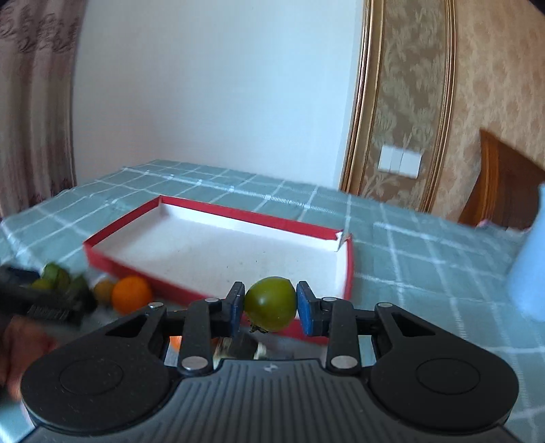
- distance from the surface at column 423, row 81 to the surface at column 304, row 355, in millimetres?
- Around 977 millimeters.
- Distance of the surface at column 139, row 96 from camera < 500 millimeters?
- No.
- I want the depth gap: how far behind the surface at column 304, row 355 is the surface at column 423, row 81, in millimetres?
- Around 489 millimeters.
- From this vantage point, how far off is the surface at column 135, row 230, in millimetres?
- Around 359 millimeters.
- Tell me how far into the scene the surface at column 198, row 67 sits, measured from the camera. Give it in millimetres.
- Around 798 millimeters.
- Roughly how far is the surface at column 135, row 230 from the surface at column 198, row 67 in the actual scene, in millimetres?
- Around 750 millimeters.
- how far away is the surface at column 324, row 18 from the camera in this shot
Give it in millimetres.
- Around 698 millimeters.
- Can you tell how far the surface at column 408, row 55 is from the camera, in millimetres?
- Around 664 millimeters.
